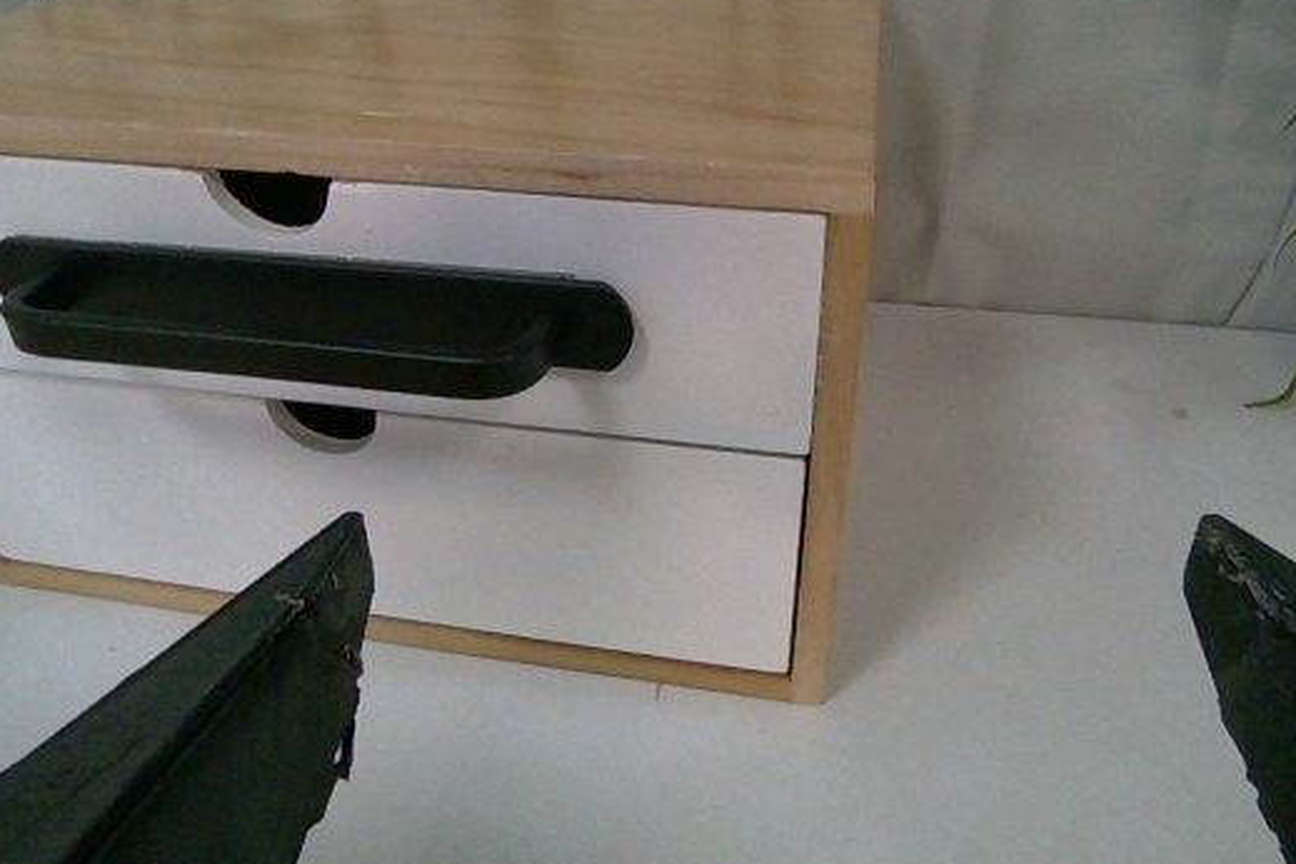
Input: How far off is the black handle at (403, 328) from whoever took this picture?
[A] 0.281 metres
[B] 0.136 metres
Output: [A] 0.281 metres
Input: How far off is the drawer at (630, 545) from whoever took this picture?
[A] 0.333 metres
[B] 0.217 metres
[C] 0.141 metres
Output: [A] 0.333 metres
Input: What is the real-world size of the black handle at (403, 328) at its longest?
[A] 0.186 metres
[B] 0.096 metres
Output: [A] 0.186 metres
